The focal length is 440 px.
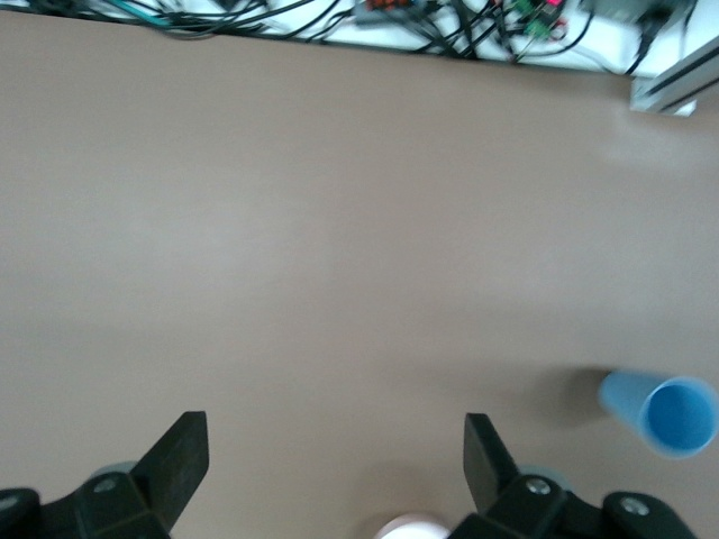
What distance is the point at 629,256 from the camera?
558mm

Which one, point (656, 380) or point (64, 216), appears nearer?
point (656, 380)

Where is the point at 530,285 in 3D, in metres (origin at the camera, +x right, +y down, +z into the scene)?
(0.216, 0.015, 0.559)

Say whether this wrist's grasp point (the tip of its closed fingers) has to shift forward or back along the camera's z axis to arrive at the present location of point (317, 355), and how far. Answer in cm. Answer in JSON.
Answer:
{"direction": "forward", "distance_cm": 39.6}

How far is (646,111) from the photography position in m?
0.56

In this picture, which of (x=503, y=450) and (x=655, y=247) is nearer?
(x=503, y=450)

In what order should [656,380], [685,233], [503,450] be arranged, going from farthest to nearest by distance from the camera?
[685,233], [656,380], [503,450]

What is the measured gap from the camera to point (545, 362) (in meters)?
0.56

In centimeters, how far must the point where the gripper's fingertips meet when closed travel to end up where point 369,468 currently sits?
44.0

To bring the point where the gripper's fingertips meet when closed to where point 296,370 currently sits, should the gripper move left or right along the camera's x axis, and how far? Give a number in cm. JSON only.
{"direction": "left", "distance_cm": 7.6}

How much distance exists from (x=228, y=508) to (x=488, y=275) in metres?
0.45

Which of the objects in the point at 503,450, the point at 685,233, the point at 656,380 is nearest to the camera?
the point at 503,450

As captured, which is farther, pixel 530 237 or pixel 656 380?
pixel 530 237

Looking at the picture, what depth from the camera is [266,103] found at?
560 mm

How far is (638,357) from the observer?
1.831ft

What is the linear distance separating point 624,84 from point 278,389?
1.951 ft

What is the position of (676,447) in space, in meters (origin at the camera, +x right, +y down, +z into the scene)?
(0.333, 0.184, 0.458)

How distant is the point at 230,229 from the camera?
0.56 metres

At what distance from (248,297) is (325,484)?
262 mm

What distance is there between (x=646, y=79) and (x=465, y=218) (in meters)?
0.29

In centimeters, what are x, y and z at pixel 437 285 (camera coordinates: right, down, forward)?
(9.6, 1.5, 56.0)

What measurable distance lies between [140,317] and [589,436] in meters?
0.60

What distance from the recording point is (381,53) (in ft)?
1.83

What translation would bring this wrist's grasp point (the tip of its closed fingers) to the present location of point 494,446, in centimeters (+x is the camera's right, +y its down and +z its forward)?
(4.9, -1.2, -3.9)

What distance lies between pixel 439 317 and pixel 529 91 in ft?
1.03

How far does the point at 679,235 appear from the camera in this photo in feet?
1.83

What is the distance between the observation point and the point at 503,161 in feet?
1.83
